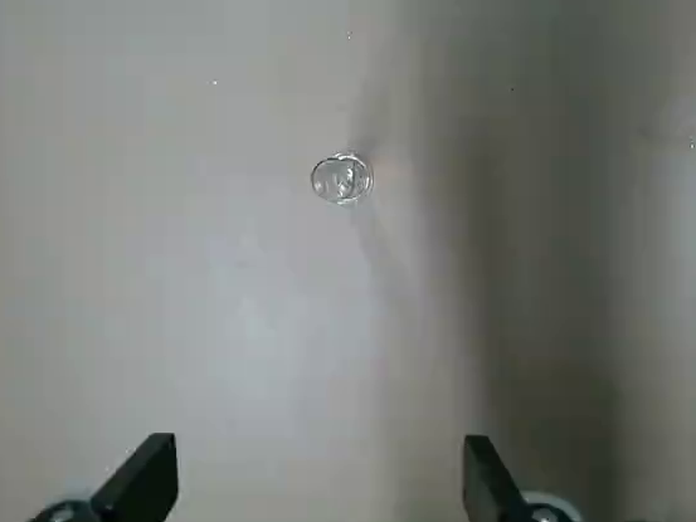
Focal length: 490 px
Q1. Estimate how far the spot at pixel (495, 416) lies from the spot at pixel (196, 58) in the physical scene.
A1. About 22.1 inches.

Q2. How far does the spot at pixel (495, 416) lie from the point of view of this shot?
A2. About 24.4 inches.

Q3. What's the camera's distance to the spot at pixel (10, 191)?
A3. About 22.9 inches.

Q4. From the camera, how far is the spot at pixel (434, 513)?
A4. About 25.4 inches.

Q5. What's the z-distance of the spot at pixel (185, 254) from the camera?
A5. About 23.3 inches.

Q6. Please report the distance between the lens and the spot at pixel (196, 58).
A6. About 21.8 inches.

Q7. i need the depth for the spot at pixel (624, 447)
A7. About 24.6 inches.

